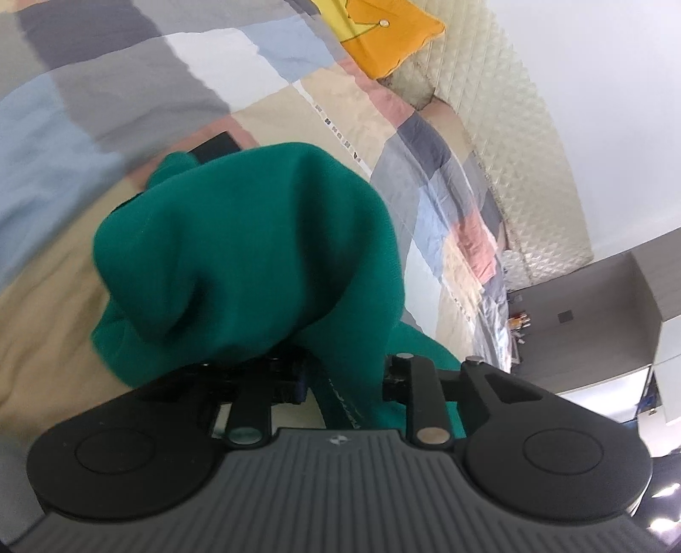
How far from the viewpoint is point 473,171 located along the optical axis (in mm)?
1049

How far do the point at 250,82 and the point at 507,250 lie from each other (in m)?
1.27

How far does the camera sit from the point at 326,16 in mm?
712

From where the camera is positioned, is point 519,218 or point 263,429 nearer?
point 263,429

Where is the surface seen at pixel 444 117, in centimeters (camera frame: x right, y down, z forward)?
(35.7, -51.6, 97.2)

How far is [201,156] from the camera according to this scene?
323 mm

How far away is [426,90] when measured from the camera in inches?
39.21

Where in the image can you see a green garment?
[256,255]

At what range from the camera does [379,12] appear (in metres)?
0.77

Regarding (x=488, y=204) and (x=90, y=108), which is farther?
(x=488, y=204)

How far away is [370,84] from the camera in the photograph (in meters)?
0.78

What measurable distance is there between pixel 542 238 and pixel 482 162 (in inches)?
17.98

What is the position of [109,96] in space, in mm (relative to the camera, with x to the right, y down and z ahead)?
(-245, -181, 234)

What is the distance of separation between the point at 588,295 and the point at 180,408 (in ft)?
6.13

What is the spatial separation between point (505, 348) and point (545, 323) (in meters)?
0.70

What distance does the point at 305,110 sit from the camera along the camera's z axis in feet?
1.72

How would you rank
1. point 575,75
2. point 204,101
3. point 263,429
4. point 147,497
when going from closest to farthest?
point 147,497 → point 263,429 → point 204,101 → point 575,75

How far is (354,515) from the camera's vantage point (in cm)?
4.0
